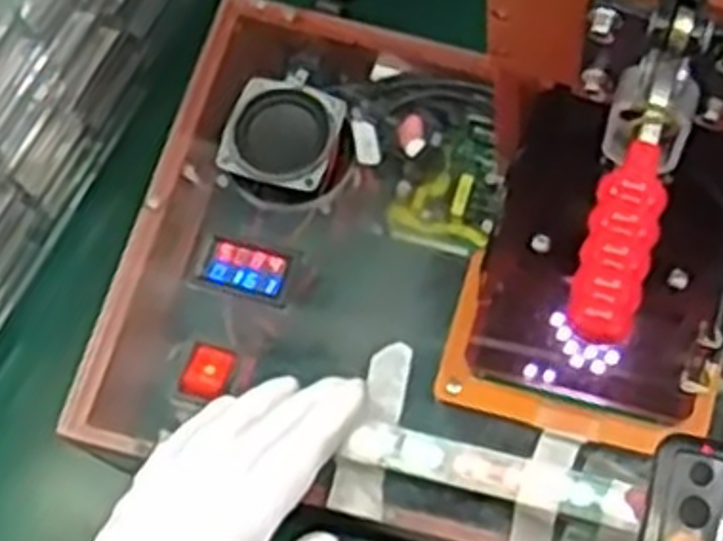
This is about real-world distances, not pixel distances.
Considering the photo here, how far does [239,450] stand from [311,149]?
6.18 inches

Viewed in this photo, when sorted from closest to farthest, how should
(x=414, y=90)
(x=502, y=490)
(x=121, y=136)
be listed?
(x=502, y=490) < (x=414, y=90) < (x=121, y=136)

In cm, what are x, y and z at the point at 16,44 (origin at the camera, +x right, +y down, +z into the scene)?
(-15.1, -10.1, 58.1)

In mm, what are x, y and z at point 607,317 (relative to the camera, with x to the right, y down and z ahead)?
(69, 13, 343)

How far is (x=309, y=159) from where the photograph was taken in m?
0.60

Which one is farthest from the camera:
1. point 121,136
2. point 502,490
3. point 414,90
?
point 121,136

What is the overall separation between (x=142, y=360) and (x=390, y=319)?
0.401 feet

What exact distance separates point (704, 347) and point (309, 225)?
0.20 meters

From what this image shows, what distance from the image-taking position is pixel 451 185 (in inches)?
25.23

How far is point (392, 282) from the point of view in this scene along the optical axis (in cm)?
62.1

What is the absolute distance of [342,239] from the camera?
0.63 meters

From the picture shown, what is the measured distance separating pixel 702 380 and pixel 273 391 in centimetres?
18.9

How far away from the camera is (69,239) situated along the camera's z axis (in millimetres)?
708

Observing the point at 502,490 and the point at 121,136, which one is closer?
the point at 502,490

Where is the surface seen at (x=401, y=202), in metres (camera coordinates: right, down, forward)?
(0.022, -0.035, 0.645)

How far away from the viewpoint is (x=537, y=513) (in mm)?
520

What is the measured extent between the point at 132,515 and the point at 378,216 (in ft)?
0.63

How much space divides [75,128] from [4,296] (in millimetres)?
96

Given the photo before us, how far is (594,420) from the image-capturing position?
21.31 inches

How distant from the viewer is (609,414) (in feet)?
1.77

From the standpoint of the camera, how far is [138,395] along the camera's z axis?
2.018 feet

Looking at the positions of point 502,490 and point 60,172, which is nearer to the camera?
point 502,490
